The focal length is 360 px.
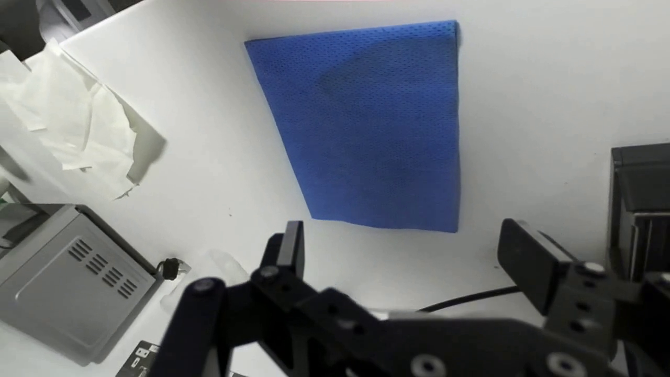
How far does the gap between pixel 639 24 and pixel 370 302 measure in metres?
0.52

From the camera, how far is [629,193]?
0.837ft

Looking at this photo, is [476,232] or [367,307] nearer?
[476,232]

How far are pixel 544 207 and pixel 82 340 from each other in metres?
0.93

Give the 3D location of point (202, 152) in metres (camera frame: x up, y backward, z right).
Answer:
(0.049, -0.500, -0.177)

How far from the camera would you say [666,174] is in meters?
0.25

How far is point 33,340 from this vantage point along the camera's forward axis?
0.73m

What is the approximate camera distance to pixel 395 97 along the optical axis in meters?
0.33

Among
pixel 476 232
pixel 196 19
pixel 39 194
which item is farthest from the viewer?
pixel 39 194

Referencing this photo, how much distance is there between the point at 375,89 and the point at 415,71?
41 mm

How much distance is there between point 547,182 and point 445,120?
0.372 feet

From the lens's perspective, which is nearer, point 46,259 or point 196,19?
point 196,19

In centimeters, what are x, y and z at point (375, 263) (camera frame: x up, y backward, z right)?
(-11.3, -53.9, 6.9)

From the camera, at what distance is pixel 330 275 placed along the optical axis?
61.6 centimetres

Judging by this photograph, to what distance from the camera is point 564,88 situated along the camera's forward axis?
0.27m

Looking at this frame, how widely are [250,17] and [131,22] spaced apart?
0.503 ft

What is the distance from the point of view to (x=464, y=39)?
0.899 ft

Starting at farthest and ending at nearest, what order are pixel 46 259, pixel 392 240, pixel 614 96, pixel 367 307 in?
pixel 46 259, pixel 367 307, pixel 392 240, pixel 614 96

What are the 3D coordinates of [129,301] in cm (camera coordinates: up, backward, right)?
(-27.9, -87.9, -49.2)

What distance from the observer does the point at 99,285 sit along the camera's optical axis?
0.82m

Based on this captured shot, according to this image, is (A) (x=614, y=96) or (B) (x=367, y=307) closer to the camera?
(A) (x=614, y=96)

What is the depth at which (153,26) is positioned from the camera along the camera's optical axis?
37.7 centimetres

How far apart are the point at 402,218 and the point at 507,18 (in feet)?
0.81
